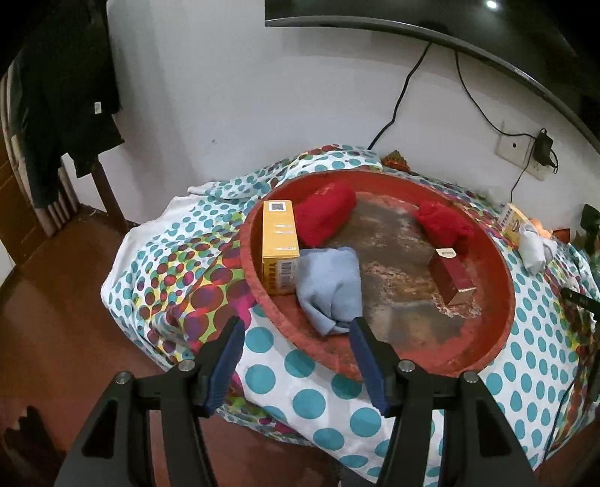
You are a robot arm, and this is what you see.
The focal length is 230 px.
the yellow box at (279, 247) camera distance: 19 cm.
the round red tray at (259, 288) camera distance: 18 cm.
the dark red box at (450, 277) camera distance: 20 cm.
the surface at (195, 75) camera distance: 46 cm.
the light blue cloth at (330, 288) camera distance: 17 cm.
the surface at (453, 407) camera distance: 5 cm.
